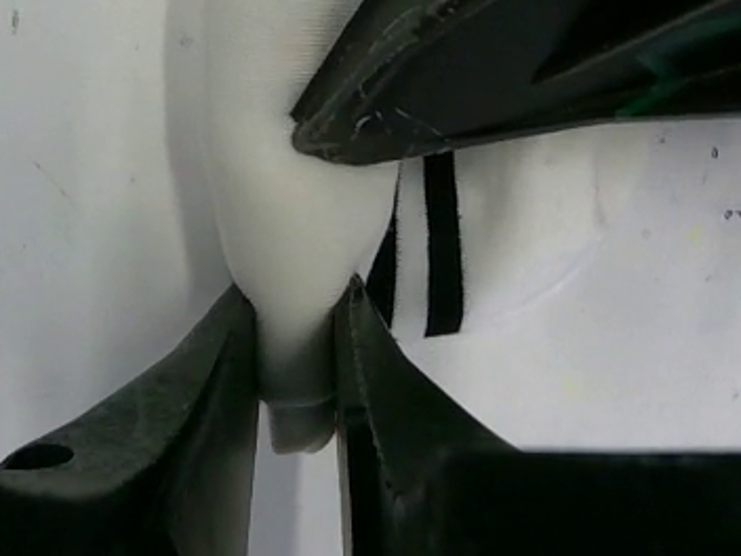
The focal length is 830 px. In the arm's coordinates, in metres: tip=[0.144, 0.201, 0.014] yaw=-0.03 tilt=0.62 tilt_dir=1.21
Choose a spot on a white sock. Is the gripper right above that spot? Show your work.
White sock: pixel (281, 121)
Spot straight below the gripper: (297, 300)
Gap right in the picture ≈ -0.005 m
Gap up in the picture ≈ 0.037 m
Picture right, in the arm's axes = (cos(yaw), sin(yaw)) = (cos(-0.03), sin(-0.03)) = (1.000, -0.030)
Picture up, in the arm's axes = (-sin(yaw), cos(yaw)) = (0.030, 1.000)
Move = gap right × picture right + gap up × picture up = -0.005 × (1.000, -0.030) + 0.037 × (0.030, 1.000) = (-0.004, 0.037) m
Goal = tip + move = (0.144, 0.201) + (-0.004, 0.037) = (0.140, 0.238) m
Length of the move = √((-0.004)² + 0.037²) = 0.037 m
Lined up (within 0.02 m)? 0.037 ≥ 0.02, so no
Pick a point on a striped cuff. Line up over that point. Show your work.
Striped cuff: pixel (438, 245)
Spot straight below the gripper: (297, 300)
Gap right in the picture ≈ 0.029 m
Gap up in the picture ≈ 0.006 m
Picture right, in the arm's axes = (cos(yaw), sin(yaw)) = (cos(-0.03), sin(-0.03)) = (1.000, -0.030)
Picture up, in the arm's axes = (-sin(yaw), cos(yaw)) = (0.030, 1.000)
Move = gap right × picture right + gap up × picture up = 0.029 × (1.000, -0.030) + 0.006 × (0.030, 1.000) = (0.029, 0.005) m
Goal = tip + move = (0.144, 0.201) + (0.029, 0.005) = (0.173, 0.206) m
Length of the move = √(0.029² + 0.005²) = 0.029 m
Lined up to begin with (within 0.02 m)? 0.029 ≥ 0.02, so no
